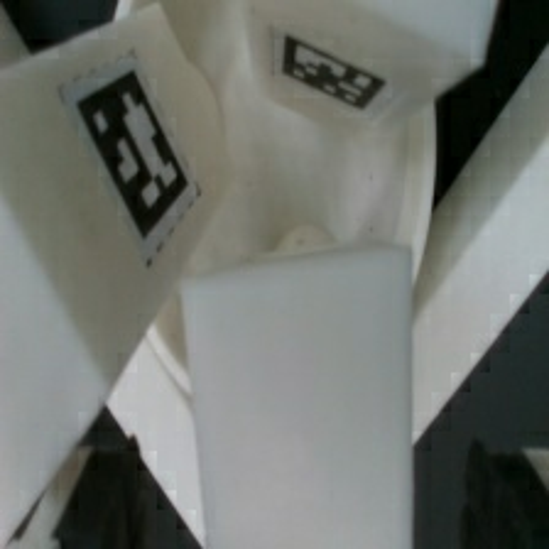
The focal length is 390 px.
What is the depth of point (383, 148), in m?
0.135
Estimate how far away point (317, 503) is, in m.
0.064
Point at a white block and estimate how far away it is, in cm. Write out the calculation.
Location: (302, 366)
Edge pixels: (194, 398), (410, 398)
Apparent size = 410 − 194 = 216 px
Physical size ≈ 3.4 cm
Depth = focal length × physical size ÷ apparent size = 390 × 3.4 ÷ 216 = 6.1 cm
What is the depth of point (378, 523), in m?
0.065
